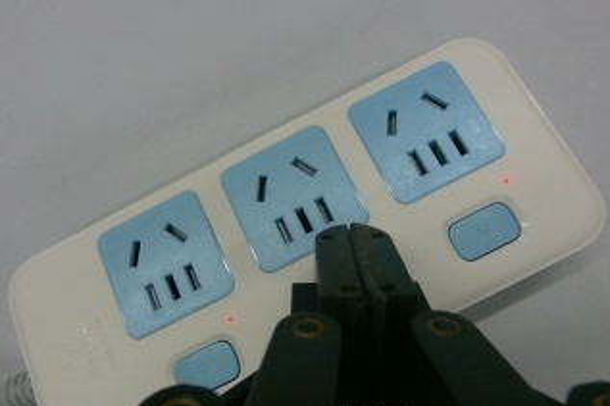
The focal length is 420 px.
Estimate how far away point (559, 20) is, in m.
0.15
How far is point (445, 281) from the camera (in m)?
0.11
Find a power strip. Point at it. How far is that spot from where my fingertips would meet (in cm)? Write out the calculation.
Where the fingertips would meet: pixel (351, 258), depth ≈ 11.4 cm
Power strip: pixel (433, 158), depth ≈ 11.8 cm
Forward = object depth − fingertip depth = 11.8 − 11.4 = 0.4 cm
Right of the fingertips ≈ 2.4 cm
Down from the fingertips ≈ -2.8 cm
Distance = √(forward² + right² + down²) = √(0.4² + 2.4² + (-2.8)²) = 3.7 cm
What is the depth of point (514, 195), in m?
0.11
